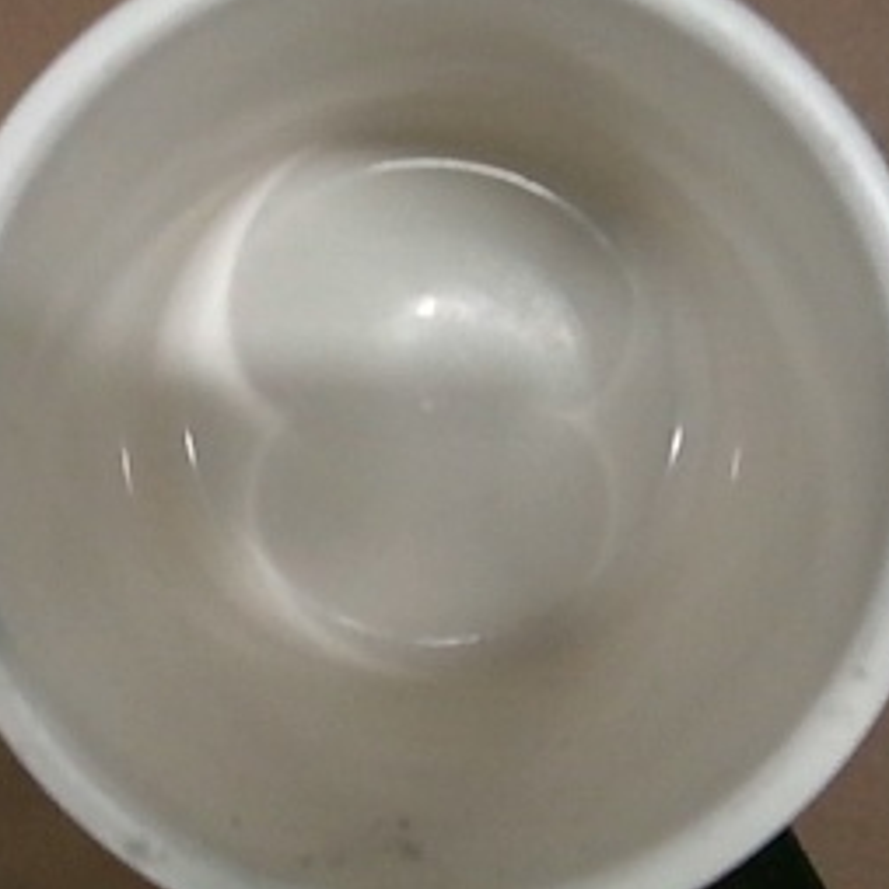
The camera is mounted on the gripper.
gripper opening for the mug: 10 cm.
